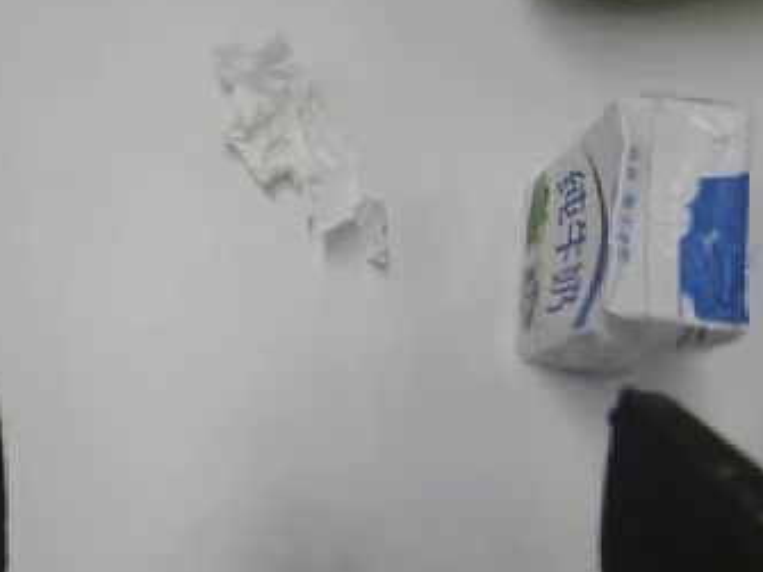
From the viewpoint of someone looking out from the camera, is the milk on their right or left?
right
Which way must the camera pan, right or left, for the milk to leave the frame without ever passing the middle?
left
